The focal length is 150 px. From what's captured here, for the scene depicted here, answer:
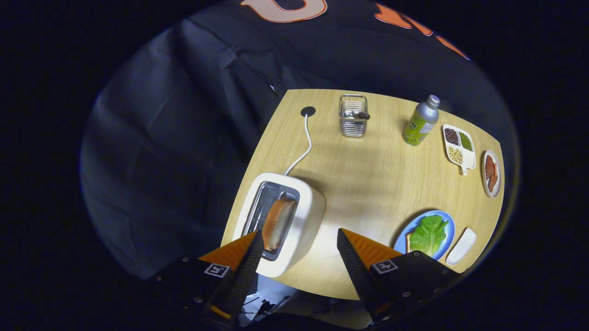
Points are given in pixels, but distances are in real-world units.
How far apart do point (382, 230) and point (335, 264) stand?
0.521 ft

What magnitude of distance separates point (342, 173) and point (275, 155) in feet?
0.756

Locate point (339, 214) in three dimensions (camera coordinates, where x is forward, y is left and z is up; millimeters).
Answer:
(365, -105, -127)

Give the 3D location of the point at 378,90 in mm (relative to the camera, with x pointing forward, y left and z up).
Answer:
(501, -345, 407)

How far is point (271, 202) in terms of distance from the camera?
260 millimetres

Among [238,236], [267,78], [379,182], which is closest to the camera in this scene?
[238,236]

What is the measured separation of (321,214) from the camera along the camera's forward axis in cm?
34.3

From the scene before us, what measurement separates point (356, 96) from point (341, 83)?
337 mm

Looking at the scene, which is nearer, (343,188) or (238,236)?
(238,236)

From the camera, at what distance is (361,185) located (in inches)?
14.67

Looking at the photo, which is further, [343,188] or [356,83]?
[356,83]

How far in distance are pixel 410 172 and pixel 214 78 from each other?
973mm

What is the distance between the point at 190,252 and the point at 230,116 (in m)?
0.874

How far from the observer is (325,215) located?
376 mm

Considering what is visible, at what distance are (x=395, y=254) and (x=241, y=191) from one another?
0.524m

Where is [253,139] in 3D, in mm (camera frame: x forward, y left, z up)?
(935, 298, 240)

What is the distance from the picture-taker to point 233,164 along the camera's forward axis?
0.810 meters

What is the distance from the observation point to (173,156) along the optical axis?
470mm

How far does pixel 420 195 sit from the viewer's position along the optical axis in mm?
303

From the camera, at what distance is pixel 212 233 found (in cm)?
60.8

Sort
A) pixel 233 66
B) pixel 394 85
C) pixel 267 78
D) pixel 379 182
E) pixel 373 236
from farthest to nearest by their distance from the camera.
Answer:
pixel 267 78, pixel 233 66, pixel 394 85, pixel 379 182, pixel 373 236

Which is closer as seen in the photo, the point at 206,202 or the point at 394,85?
the point at 394,85

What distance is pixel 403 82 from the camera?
0.371 m
